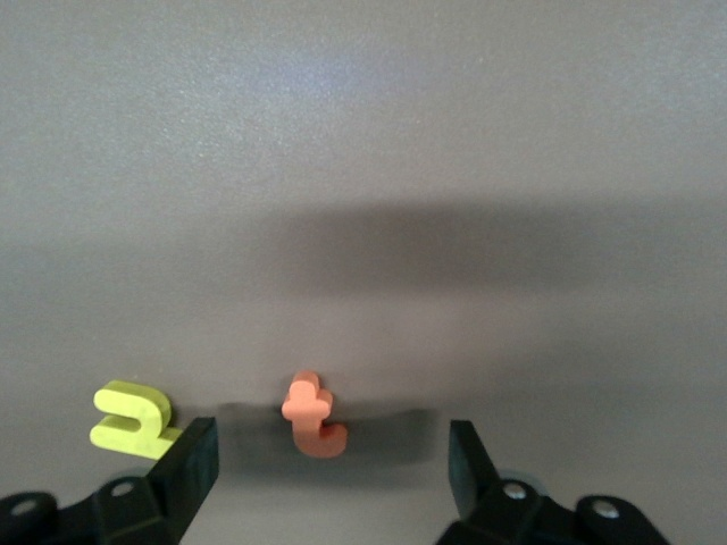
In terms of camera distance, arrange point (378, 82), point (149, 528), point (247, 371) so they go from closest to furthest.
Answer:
1. point (149, 528)
2. point (378, 82)
3. point (247, 371)

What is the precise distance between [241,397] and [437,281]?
82 mm

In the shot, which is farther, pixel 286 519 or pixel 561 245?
pixel 286 519

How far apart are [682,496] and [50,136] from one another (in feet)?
0.844

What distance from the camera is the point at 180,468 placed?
0.397 feet

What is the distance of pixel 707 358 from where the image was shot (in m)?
0.153

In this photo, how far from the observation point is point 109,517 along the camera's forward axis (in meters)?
0.098

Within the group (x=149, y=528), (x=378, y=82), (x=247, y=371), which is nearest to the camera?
(x=149, y=528)

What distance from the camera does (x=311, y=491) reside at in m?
0.167

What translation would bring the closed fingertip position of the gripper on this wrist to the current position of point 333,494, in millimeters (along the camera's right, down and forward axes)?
(-2, 24, 3)

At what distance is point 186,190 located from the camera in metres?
0.143

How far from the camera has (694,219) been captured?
0.143 meters

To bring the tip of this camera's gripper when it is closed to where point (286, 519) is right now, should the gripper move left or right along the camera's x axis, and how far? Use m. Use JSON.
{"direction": "left", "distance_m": 0.020}

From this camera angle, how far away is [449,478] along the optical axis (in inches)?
5.90

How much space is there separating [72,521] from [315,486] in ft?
0.275

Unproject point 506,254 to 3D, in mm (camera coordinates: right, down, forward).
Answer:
(46, -6, 146)

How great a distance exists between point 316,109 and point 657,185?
0.112m

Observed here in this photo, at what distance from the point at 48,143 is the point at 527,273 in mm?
162

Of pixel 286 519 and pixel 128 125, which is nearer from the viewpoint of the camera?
pixel 128 125

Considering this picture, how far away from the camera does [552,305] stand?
5.90 inches

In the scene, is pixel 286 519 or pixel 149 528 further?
pixel 286 519

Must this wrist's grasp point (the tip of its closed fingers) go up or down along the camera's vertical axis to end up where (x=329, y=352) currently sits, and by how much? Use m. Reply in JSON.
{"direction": "up", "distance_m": 0.032}

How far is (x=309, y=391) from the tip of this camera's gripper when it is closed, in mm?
26

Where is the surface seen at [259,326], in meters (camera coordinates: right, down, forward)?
(-0.037, 0.018, 0.153)

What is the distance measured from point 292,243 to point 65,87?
8.6cm

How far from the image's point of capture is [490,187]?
0.465ft

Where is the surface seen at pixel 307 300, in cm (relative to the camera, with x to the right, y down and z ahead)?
(-2.0, 0.9, 15.0)
